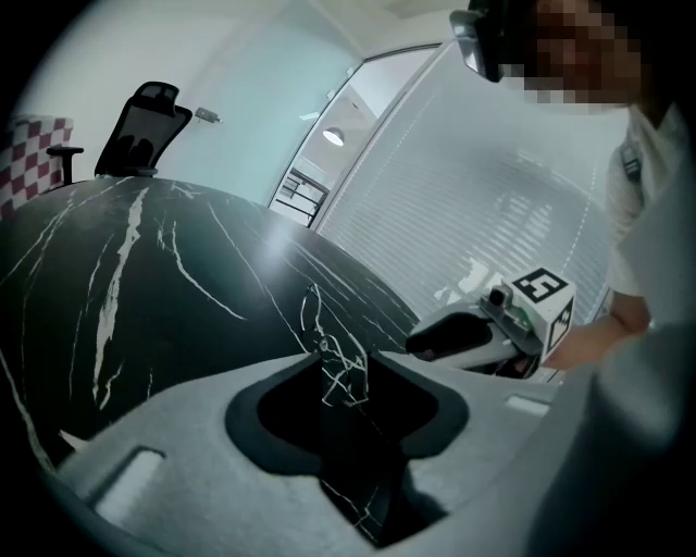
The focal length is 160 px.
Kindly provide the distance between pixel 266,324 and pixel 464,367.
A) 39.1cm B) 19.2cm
B
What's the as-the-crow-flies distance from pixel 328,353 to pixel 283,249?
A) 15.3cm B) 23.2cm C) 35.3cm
B
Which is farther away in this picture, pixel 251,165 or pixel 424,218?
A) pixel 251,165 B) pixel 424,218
A
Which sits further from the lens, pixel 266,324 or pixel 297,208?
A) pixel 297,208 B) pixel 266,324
A
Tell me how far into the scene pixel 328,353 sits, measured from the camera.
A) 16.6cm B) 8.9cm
A
